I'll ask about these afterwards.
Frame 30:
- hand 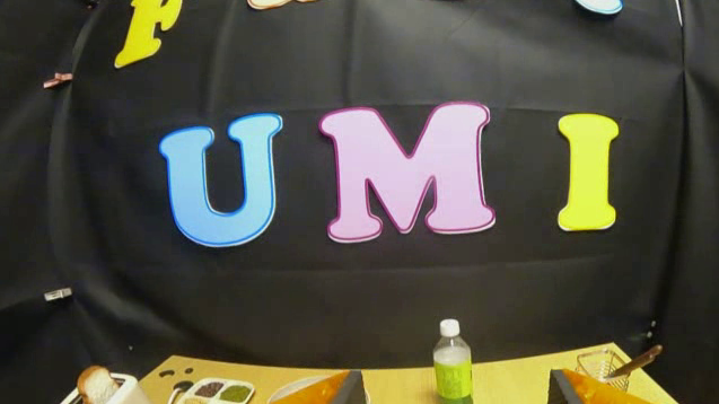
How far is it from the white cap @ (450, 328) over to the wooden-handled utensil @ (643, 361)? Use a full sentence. From the white cap @ (450, 328) to the wooden-handled utensil @ (643, 361) it is 32.4 centimeters.
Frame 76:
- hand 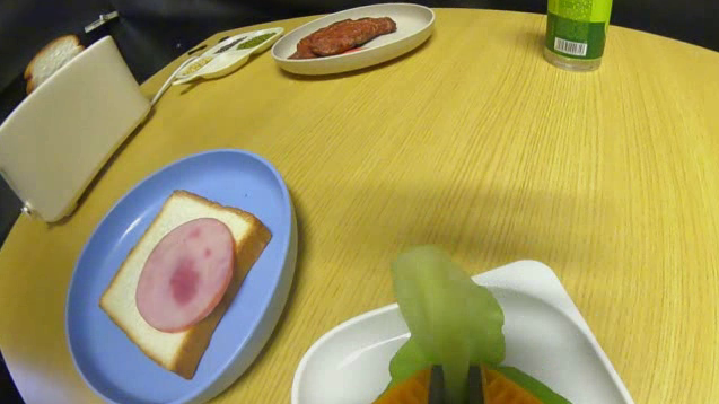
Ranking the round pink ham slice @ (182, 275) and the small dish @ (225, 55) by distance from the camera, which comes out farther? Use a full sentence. When the round pink ham slice @ (182, 275) and the small dish @ (225, 55) are compared by camera distance, the farther is the small dish.
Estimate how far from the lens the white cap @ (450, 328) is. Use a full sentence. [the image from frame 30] Judging by eye, the white cap @ (450, 328) is 50.5 centimeters from the camera.
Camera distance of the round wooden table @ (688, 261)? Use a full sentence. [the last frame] From the lens, the round wooden table @ (688, 261) is about 14.6 centimeters away.
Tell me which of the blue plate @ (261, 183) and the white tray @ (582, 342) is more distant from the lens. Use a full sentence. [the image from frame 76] Checking the blue plate @ (261, 183) against the white tray @ (582, 342), the farther from the camera turns out to be the blue plate.
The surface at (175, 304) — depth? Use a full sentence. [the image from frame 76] From where the picture was taken, the surface at (175, 304) is about 18.3 centimeters away.
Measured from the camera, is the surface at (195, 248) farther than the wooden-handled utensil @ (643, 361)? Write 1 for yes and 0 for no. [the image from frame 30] 1
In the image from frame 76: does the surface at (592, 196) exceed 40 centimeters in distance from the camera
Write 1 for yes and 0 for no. 0
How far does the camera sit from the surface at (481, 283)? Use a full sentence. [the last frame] The distance from the camera to the surface at (481, 283) is 16.2 centimeters.
